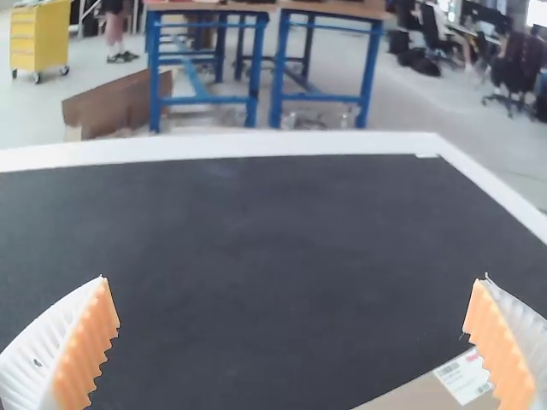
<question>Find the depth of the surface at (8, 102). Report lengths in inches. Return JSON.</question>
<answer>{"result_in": 152.0}</answer>
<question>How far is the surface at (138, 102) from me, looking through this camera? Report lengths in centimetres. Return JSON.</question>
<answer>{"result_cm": 330.0}</answer>
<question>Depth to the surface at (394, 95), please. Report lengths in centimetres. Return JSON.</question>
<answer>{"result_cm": 544.5}</answer>
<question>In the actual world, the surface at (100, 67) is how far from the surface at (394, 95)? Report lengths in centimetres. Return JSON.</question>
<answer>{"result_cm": 366.0}</answer>
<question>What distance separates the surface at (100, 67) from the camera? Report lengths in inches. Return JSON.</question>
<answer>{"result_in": 203.8}</answer>
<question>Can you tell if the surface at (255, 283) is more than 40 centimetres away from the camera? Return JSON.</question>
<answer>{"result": true}</answer>
